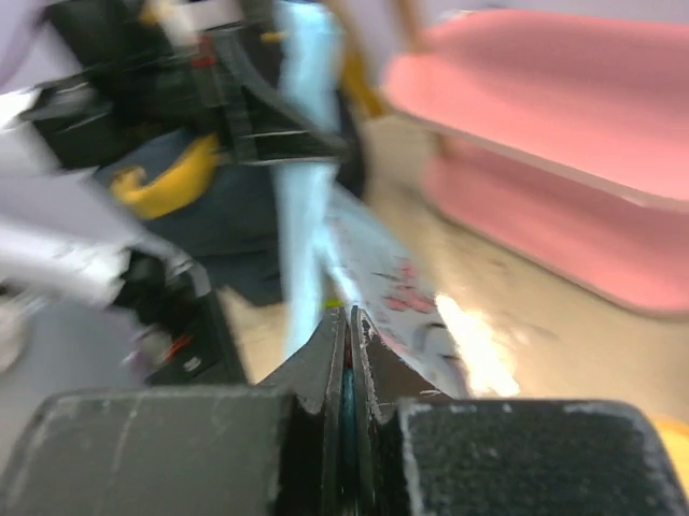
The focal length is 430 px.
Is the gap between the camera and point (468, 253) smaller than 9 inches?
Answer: no
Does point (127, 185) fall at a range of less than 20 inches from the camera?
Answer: yes
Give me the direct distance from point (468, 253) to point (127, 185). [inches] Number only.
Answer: 15
